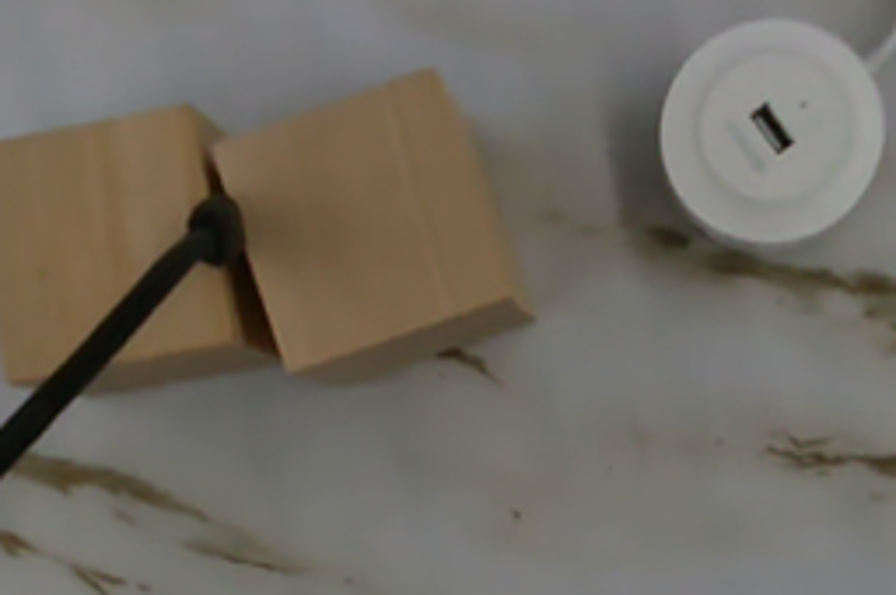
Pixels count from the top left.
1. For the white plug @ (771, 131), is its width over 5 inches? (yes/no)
No
